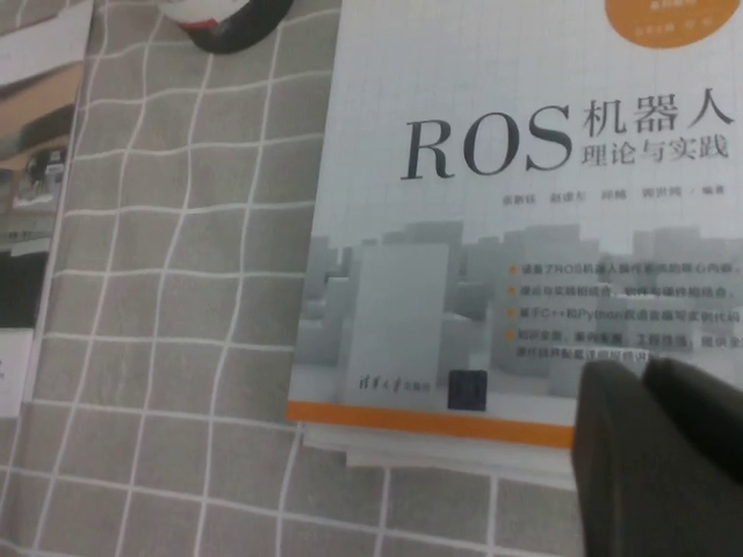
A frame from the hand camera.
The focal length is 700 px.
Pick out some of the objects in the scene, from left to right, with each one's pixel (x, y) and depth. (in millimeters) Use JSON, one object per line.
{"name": "white ROS book", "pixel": [42, 63], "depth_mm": 506}
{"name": "magazine", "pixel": [513, 197], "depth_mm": 281}

